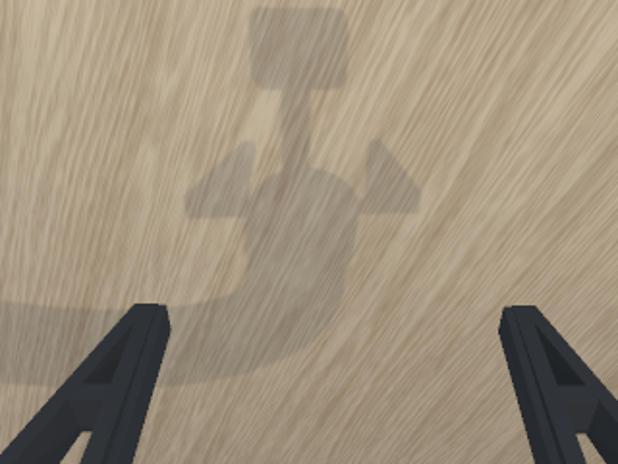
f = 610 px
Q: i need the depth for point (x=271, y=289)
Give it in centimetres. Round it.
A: 47 centimetres
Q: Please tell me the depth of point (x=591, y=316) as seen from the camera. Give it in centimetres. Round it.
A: 54 centimetres
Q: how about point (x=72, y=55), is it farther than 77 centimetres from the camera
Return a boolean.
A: False
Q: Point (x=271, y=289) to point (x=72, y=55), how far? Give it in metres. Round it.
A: 0.23 metres
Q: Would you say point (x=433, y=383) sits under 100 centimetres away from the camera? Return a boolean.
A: True
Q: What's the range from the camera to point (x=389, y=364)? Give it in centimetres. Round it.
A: 56 centimetres
